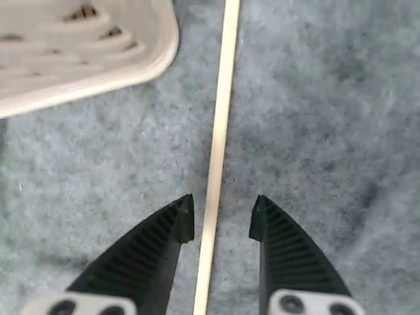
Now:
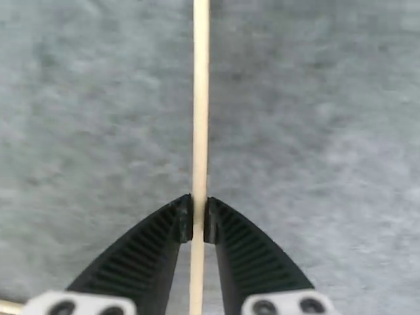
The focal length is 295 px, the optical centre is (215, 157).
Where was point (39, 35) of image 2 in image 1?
[381, 154]
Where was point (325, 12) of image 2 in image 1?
out of view
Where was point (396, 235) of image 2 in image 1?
out of view
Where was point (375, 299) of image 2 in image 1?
out of view
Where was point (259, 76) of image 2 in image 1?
out of view
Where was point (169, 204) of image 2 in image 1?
on the gripper
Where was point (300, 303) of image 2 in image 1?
on the gripper
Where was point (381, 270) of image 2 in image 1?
out of view
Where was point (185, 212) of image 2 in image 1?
on the gripper
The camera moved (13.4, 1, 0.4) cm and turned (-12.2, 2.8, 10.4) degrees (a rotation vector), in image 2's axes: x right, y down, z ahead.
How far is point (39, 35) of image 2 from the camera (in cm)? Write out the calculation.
In image 1: (381, 154)
Lens distortion: small
With the camera's turn undone = (381, 154) rotated by (12.2, -2.8, -10.4) degrees = (359, 62)
Shift in x = 359 - 39 = 320 px
Pixels from centre = 359 - 215 = 144 px
Depth = (focal length * move right - pixels from centre * move ahead) / shift = (295 * 13.4 - 144 * 0.4) / 320 = (3953 - 57.6) / 320 = 3895.4 / 320 = 12.2 cm
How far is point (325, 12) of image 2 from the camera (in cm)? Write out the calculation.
In image 1: out of view, so can't triangulate
Estimated depth ≈ 12.4 cm
